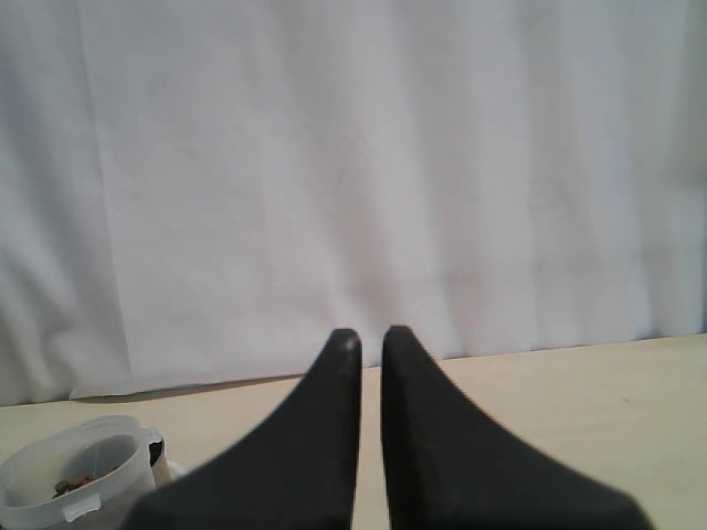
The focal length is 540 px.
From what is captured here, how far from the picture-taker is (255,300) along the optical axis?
2.302ft

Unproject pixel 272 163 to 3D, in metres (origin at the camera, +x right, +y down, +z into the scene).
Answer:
(-0.097, -0.095, 0.656)

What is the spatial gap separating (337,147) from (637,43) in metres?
0.353

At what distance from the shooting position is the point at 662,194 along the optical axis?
25.75 inches

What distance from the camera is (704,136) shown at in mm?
635

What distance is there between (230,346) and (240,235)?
0.496 feet

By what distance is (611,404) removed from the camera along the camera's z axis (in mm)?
562

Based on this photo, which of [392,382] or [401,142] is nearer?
[392,382]

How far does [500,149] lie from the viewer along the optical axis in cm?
64.4

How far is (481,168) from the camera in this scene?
65.1 cm

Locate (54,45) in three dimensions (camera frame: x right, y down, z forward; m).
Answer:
(-0.339, -0.225, 0.626)

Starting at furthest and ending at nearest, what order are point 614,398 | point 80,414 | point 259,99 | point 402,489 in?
1. point 80,414
2. point 259,99
3. point 614,398
4. point 402,489

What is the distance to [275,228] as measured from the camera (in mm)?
677

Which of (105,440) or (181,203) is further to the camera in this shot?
(181,203)

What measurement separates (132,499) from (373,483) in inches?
10.06

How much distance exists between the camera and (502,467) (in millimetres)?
64

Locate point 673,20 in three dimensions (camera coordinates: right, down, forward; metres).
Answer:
(0.352, -0.244, 0.603)

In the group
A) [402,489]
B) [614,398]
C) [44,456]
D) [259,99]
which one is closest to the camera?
[402,489]

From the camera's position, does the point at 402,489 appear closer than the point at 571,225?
Yes

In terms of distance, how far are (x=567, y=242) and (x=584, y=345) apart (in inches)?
5.46

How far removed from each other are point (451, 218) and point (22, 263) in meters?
0.547

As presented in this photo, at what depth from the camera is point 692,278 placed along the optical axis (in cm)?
68.0

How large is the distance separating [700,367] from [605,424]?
0.542ft
